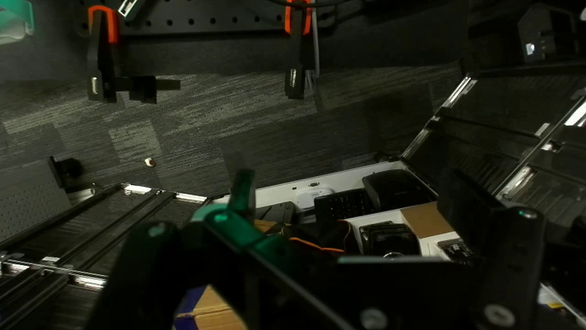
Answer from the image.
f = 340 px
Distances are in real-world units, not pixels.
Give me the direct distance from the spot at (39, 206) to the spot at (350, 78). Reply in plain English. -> Best guess: 190 cm.
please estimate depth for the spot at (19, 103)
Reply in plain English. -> I'd estimate 224 cm.
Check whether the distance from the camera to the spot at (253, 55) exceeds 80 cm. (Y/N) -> N
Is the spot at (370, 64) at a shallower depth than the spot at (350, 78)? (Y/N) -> Y
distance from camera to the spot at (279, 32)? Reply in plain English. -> The depth is 44 cm.
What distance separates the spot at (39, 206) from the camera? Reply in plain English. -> 184 cm.
